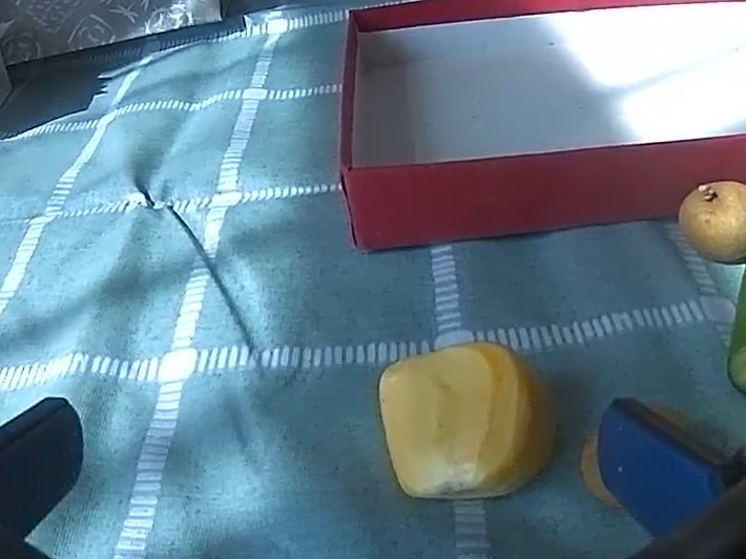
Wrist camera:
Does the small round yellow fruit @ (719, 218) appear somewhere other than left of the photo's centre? yes
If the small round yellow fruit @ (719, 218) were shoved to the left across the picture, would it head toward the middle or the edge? the middle
